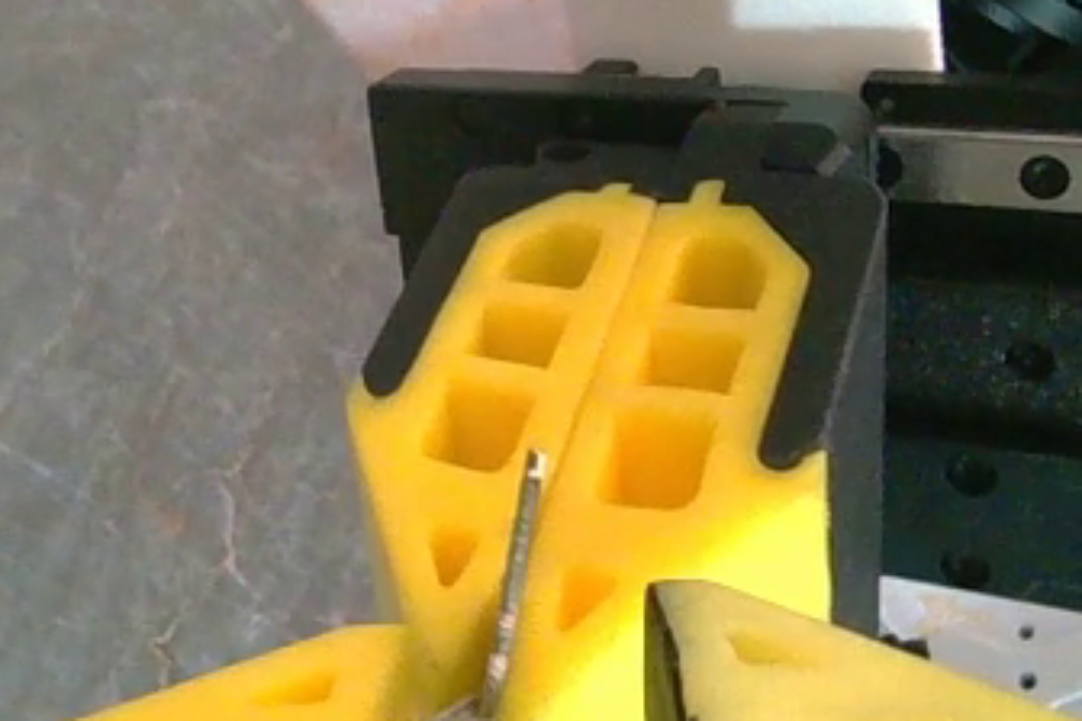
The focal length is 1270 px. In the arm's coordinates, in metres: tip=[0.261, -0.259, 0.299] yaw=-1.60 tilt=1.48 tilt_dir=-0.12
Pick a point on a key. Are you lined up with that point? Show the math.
Key: at (520, 580)
Spot straight below the gripper: below the image
Error right in the image ≈ 0.006 m
Error up in the image ≈ 0.014 m
Image right, in the arm's axes = (cos(yaw), sin(yaw)) = (cos(-1.60), sin(-1.60)) = (-0.029, -1.000)
Image up, in the arm's axes = (-sin(yaw), cos(yaw)) = (1.000, -0.029)
Move = error right * image right + error up * image up = 0.006 * (-0.029, -1.000) + 0.014 * (1.000, -0.029) = (0.014, -0.006) m
New position = tip + move = (0.261, -0.259) + (0.014, -0.006) = (0.275, -0.265) m
Distance to move = sqrt(0.014^2 + (-0.006)^2) = 0.015 m
Lined up (within 0.02 m)? 0.015 < 0.02, so yes
